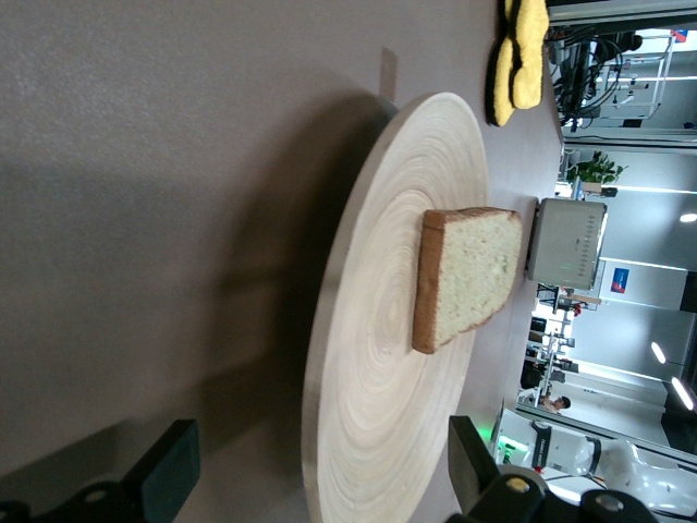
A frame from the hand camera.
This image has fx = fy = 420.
To back off from the bread at pixel (468, 274), should the gripper head left or right in the camera's view?
left

Which half of the photo should I crop off to remove the bread at pixel (468, 274), right or left?
right

